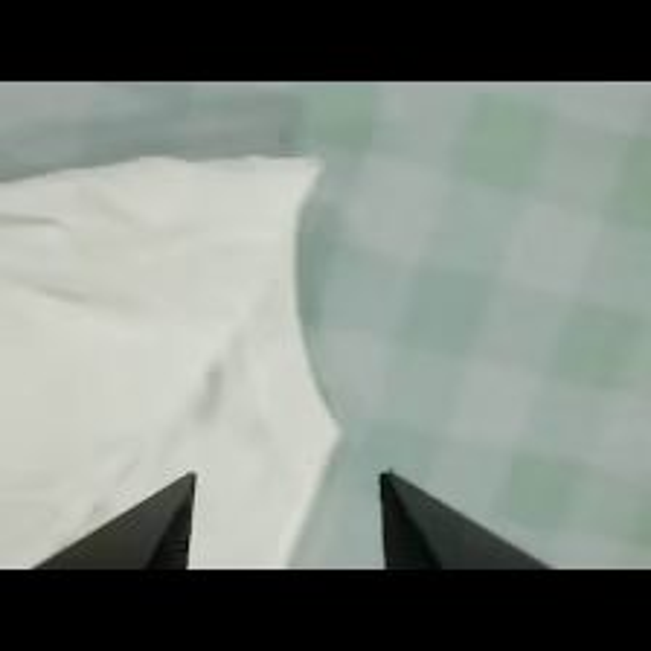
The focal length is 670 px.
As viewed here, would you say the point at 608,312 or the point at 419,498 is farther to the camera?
the point at 608,312

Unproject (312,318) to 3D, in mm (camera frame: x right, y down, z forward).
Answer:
(14, -20, 304)

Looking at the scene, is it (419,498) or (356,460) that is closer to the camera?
(419,498)

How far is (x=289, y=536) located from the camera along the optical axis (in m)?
0.325

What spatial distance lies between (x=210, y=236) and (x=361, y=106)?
0.087 meters

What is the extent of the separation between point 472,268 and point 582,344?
0.226 feet

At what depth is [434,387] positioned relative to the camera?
318 mm

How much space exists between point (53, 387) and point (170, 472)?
0.065 m

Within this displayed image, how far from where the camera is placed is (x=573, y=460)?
336 mm

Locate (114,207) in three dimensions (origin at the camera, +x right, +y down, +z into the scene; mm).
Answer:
(-71, -65, 282)

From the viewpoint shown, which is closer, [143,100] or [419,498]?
[419,498]

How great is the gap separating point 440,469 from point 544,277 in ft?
0.342

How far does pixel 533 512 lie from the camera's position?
0.339 metres

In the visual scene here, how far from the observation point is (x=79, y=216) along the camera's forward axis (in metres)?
0.281

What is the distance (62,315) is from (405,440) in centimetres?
16.8

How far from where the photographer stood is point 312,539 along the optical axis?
0.327 metres

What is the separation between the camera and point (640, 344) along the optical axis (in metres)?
0.330

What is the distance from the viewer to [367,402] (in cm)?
31.5

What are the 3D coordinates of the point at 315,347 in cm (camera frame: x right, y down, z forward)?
(1.5, -0.7, 30.7)

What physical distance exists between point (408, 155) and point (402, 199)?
0.019m

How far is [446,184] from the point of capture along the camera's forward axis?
300 mm
